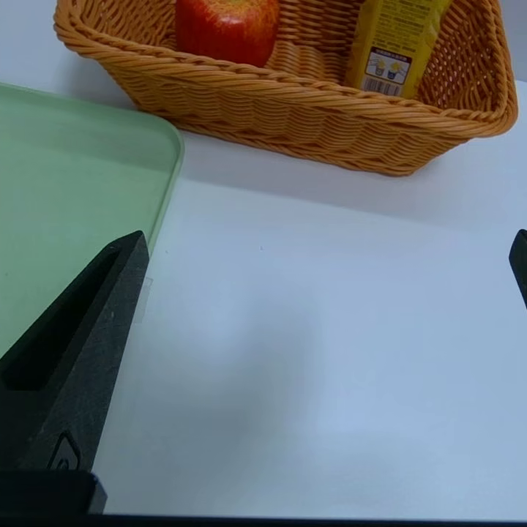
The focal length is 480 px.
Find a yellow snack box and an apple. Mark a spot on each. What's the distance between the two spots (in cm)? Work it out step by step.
Yellow snack box: at (397, 23), depth ≈ 33.0 cm
Apple: at (225, 28), depth ≈ 32.0 cm
Difference in the image plane ≈ 11.9 cm
Depth difference = 33.0 - 32.0 = 1.0 cm
Total distance = sqrt(difference in the image plane^2 + depth difference^2) = sqrt(11.9^2 + 1.0^2) = 11.9 cm
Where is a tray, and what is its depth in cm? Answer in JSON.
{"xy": [20, 174], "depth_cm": 31.8}
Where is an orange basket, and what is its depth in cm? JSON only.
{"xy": [280, 108], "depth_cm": 31.0}
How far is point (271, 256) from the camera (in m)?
0.319
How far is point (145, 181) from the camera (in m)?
0.331
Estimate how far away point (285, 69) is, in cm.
40.7
